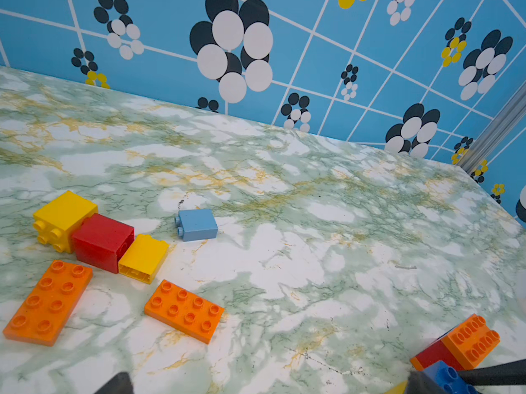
Q: Cropping in from just one edge, from which edge, top or bottom, would the yellow brick seen at 60,218 survive longer than the orange studded block seen at 35,325?
A: bottom
Q: With columns numbered from the right edge, is the column shift that would bring the red plastic cube seen at 105,237 to the centre negative or positive?
A: negative
